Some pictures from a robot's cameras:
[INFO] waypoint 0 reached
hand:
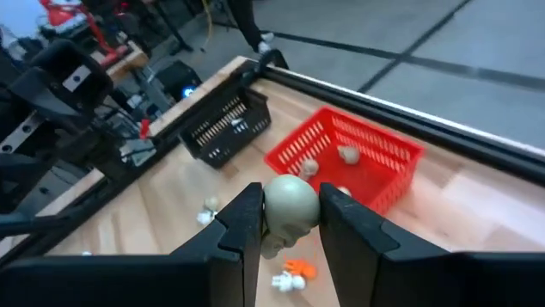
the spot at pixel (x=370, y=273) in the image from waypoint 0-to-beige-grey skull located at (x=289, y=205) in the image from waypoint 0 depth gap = 3.0 cm.
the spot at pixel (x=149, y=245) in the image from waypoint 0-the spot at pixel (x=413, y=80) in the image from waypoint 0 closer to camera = The spot at pixel (x=149, y=245) in the image from waypoint 0.
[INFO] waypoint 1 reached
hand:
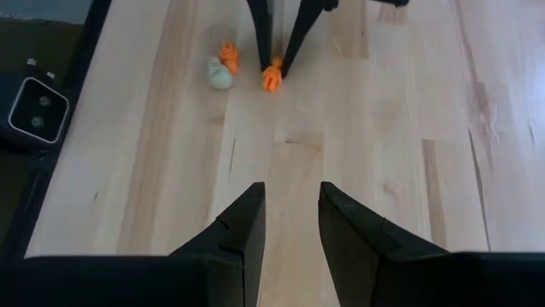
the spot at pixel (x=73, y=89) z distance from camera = 25.9 cm.
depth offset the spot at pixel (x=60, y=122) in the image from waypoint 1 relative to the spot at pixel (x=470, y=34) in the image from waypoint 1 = -4.9 cm.
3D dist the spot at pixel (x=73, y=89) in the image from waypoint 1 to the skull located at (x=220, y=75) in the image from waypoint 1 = 13.9 cm.
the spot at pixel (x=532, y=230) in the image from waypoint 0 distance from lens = 23.7 cm.
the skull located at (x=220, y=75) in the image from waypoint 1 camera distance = 25.5 cm.
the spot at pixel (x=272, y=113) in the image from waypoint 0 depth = 52.7 cm.
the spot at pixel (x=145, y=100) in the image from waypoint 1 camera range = 26.0 cm.
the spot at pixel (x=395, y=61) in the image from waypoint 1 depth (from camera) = 27.5 cm.
